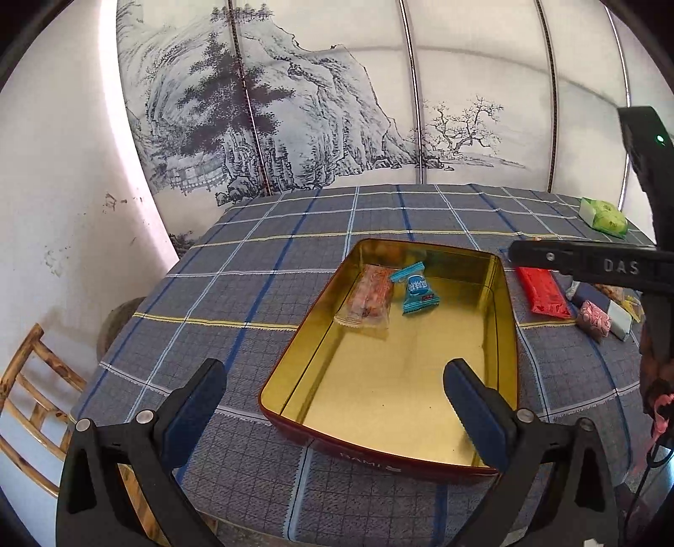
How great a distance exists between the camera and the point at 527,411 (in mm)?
60

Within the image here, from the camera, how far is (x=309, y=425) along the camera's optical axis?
7.57 inches

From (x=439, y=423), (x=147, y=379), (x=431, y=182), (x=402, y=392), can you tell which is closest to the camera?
(x=439, y=423)

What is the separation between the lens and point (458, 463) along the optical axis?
0.473 feet

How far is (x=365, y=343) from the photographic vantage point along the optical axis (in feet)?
0.834

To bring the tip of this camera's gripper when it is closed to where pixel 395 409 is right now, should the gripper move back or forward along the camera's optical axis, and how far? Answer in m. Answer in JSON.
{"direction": "forward", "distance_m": 0.063}

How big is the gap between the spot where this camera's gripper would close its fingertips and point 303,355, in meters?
0.100

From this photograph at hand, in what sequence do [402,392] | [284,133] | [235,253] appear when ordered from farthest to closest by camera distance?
1. [284,133]
2. [235,253]
3. [402,392]

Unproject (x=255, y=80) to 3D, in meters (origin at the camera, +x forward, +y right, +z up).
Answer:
(0.560, -0.237, 0.608)

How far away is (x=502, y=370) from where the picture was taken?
180mm

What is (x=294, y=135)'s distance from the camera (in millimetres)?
684

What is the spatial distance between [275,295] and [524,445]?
12.49 inches

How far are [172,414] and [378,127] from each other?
807 millimetres

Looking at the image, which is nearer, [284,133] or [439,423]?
[439,423]

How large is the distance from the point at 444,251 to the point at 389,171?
560 mm

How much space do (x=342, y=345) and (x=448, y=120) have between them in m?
0.745

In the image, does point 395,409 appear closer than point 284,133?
Yes

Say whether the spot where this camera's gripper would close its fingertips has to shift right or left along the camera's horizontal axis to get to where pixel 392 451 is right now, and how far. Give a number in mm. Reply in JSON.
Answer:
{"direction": "right", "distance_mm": 44}

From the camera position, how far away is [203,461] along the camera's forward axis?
0.165 m

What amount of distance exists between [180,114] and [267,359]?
85.6 cm

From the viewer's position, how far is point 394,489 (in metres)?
0.140

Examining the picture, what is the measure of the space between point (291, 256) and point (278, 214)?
0.208 meters

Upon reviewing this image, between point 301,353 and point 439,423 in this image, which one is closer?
point 439,423

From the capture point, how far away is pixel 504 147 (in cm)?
61.2

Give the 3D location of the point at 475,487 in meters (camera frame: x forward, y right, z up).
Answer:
(0.125, 0.102, -0.146)

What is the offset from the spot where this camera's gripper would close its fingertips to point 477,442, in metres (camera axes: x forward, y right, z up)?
(-0.063, 0.050, -0.020)

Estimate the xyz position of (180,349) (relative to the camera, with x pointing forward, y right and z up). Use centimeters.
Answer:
(27.6, -19.3, -7.8)
